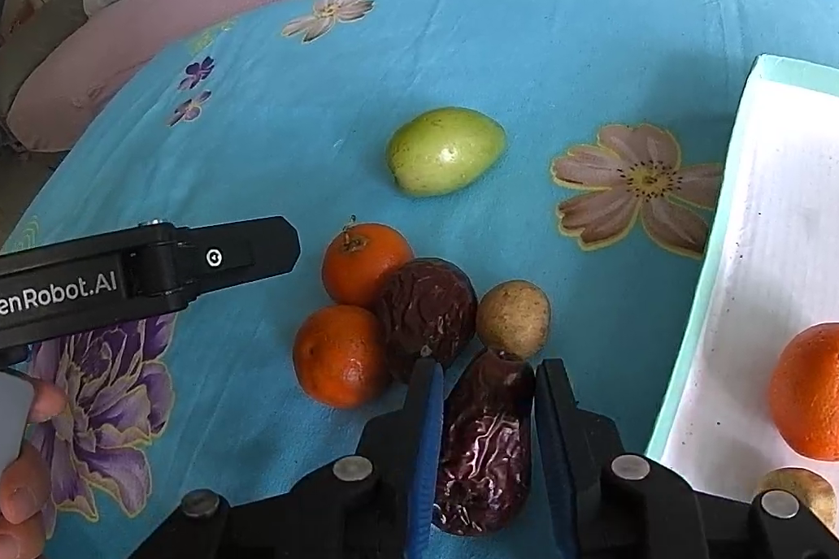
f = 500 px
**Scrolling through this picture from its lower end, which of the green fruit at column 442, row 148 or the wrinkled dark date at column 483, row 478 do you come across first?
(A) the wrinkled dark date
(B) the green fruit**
(A)

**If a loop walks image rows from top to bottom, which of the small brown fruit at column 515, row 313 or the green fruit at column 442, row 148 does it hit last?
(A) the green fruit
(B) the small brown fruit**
(B)

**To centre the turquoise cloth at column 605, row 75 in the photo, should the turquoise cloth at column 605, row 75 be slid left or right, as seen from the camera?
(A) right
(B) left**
(B)

